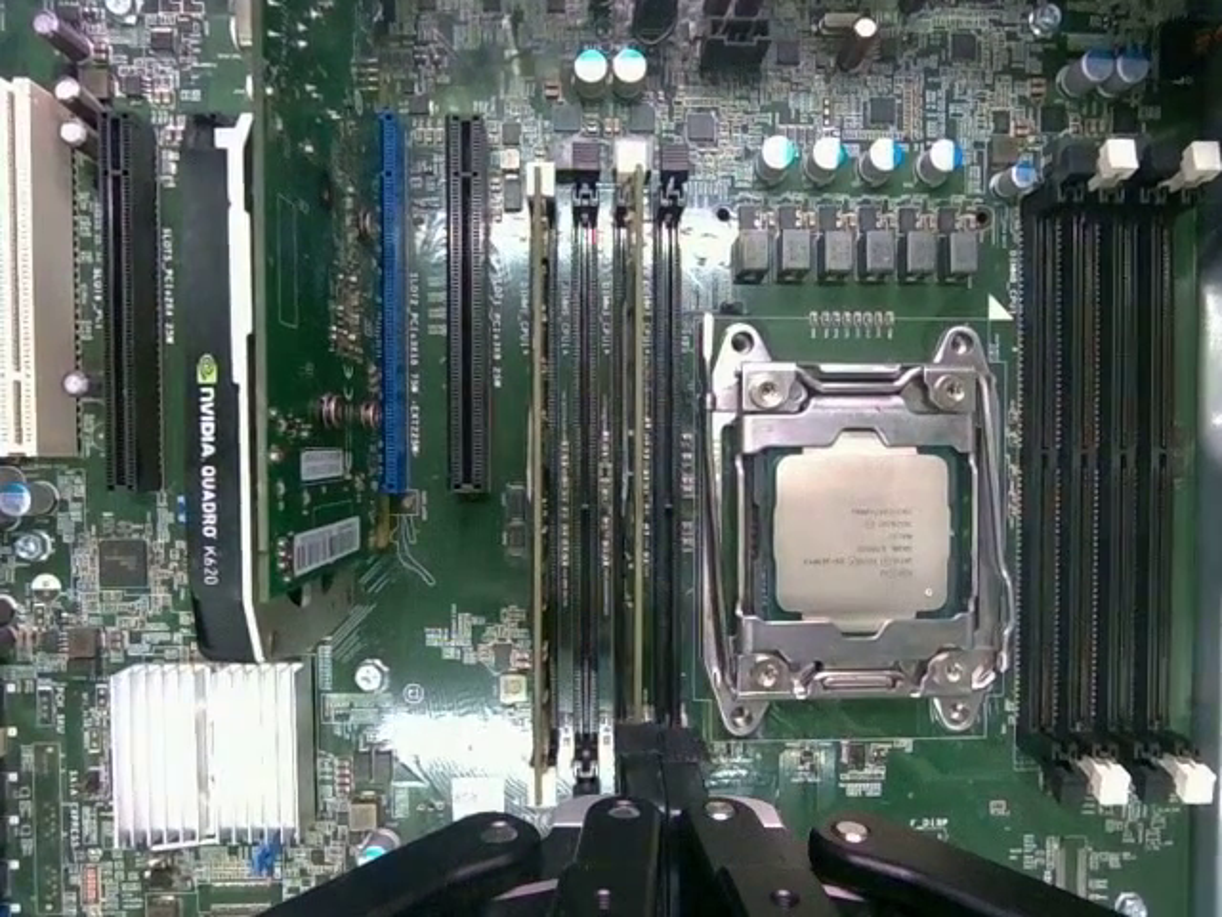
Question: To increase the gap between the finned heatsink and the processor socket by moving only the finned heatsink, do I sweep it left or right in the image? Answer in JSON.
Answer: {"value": "left"}

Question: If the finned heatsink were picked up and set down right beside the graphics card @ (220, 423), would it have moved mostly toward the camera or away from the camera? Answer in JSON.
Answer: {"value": "toward the camera"}

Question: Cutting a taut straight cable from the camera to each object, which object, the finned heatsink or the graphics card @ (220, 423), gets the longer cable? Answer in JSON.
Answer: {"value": "the finned heatsink"}

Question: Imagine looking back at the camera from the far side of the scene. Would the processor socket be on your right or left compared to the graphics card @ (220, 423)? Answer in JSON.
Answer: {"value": "left"}

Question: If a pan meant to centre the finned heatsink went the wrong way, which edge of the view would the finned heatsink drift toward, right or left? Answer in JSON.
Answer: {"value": "left"}

